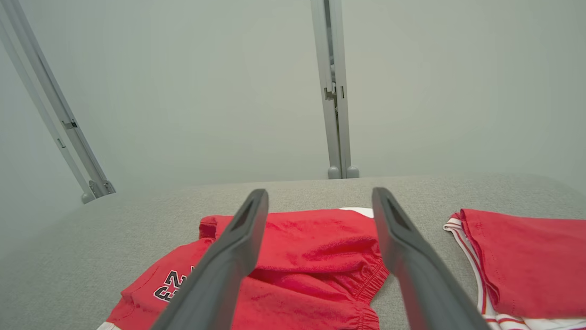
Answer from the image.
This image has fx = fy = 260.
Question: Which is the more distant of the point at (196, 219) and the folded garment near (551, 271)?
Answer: The point at (196, 219)

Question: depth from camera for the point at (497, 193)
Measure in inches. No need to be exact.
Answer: 16 in

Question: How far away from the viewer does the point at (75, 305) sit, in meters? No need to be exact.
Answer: 0.34 m

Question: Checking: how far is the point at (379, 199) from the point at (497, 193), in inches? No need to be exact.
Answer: 18 in

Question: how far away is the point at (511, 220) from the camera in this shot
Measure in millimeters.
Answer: 299 mm

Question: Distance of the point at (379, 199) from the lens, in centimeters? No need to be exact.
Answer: 10 cm

